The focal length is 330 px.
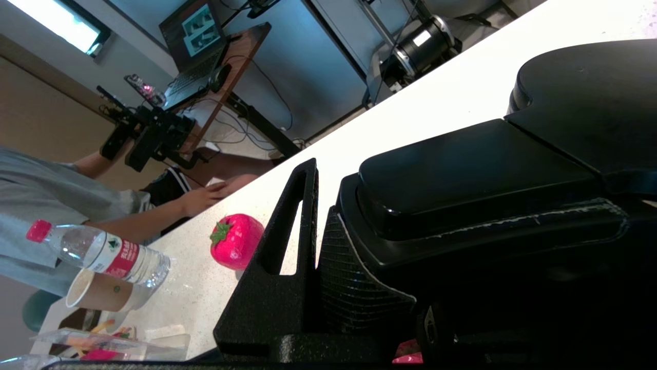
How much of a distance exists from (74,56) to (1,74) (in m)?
1.025

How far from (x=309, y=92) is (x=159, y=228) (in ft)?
3.793

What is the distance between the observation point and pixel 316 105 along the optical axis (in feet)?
6.243

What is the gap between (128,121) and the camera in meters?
1.292

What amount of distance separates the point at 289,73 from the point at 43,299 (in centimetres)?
136.7

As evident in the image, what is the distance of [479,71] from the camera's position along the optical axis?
1.270 feet

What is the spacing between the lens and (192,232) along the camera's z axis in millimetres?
619

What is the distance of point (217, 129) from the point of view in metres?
1.560

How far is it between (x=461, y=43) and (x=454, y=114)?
43.04 inches

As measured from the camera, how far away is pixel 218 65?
118.0 cm

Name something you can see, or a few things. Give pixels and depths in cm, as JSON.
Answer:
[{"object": "red strawberry", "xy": [236, 241], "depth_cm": 43.1}]

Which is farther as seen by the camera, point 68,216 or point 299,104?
point 299,104

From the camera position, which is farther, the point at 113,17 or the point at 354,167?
the point at 113,17

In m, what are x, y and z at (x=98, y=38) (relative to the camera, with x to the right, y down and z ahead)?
(-2.550, -1.661, 3.640)

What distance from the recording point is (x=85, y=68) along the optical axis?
322.2 cm

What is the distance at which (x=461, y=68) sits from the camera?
40.5 centimetres

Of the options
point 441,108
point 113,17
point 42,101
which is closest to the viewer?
point 441,108

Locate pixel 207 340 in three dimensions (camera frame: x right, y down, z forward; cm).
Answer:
(-16.7, 20.9, 45.6)
